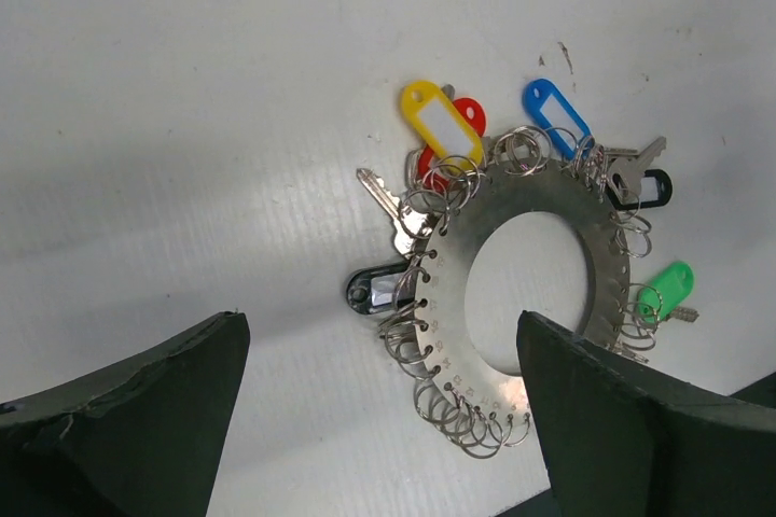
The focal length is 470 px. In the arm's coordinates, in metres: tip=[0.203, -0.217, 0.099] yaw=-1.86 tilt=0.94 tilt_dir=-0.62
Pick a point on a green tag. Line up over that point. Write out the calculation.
Green tag: at (675, 280)
Spot straight below the gripper: (316, 300)
Error right in the picture ≈ 0.218 m
Error up in the picture ≈ 0.007 m
Picture right, in the arm's axes = (cos(yaw), sin(yaw)) = (cos(-1.86), sin(-1.86)) = (-0.285, -0.958)
Picture up, in the arm's axes = (-sin(yaw), cos(yaw)) = (0.958, -0.285)
Move = error right · picture right + error up · picture up = 0.218 · (-0.285, -0.958) + 0.007 · (0.958, -0.285) = (-0.055, -0.211) m
Target = tip + move = (0.203, -0.217) + (-0.055, -0.211) = (0.148, -0.428) m
Distance to move = √((-0.055)² + (-0.211)²) = 0.218 m
Lined up already (within 0.02 m)? 0.218 ≥ 0.02, so no
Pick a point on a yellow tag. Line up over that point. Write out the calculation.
Yellow tag: at (433, 117)
Spot straight below the gripper: (316, 300)
Error right in the picture ≈ 0.052 m
Error up in the picture ≈ 0.086 m
Picture right, in the arm's axes = (cos(yaw), sin(yaw)) = (cos(-1.86), sin(-1.86)) = (-0.285, -0.958)
Picture up, in the arm's axes = (-sin(yaw), cos(yaw)) = (0.958, -0.285)
Move = error right · picture right + error up · picture up = 0.052 · (-0.285, -0.958) + 0.086 · (0.958, -0.285) = (0.068, -0.074) m
Target = tip + move = (0.203, -0.217) + (0.068, -0.074) = (0.271, -0.291) m
Distance to move = √(0.068² + (-0.074)²) = 0.100 m
Lined up already (within 0.02 m)? 0.100 ≥ 0.02, so no
